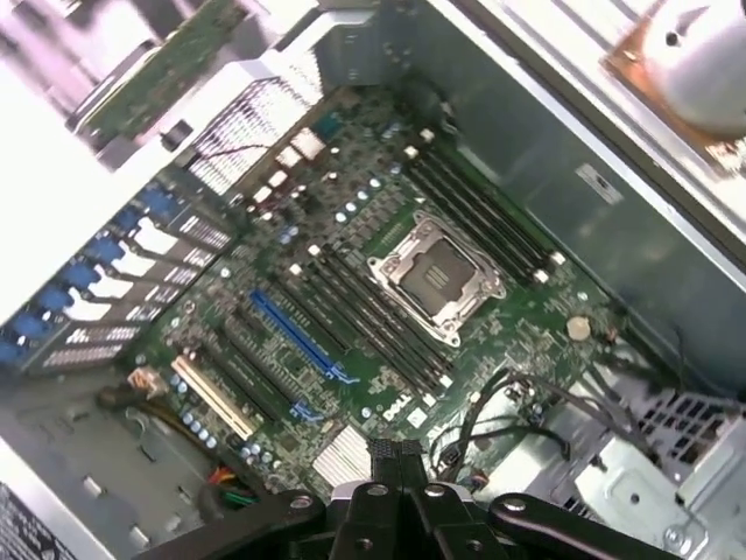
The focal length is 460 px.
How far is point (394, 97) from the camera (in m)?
0.399
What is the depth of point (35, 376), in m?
0.289
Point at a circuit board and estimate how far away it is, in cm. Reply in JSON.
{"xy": [315, 352], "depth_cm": 37.3}
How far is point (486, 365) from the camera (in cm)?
38.2
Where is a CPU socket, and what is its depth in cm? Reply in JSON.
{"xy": [436, 274], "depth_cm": 38.6}
